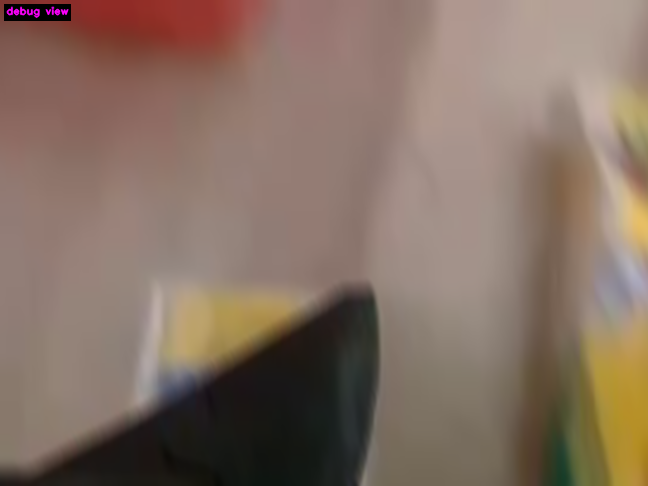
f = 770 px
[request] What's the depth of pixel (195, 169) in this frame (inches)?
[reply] 5
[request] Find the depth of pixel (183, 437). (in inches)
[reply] 3
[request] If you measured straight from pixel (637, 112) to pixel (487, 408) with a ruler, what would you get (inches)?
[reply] 2
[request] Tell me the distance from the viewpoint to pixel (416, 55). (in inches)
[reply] 6
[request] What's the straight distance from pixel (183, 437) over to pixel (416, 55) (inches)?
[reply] 4
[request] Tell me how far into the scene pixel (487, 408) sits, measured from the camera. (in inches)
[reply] 5
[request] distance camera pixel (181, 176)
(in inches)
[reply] 5
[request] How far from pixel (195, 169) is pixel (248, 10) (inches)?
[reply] 1
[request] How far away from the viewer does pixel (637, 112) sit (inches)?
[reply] 5
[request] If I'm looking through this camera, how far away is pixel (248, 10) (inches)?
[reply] 5
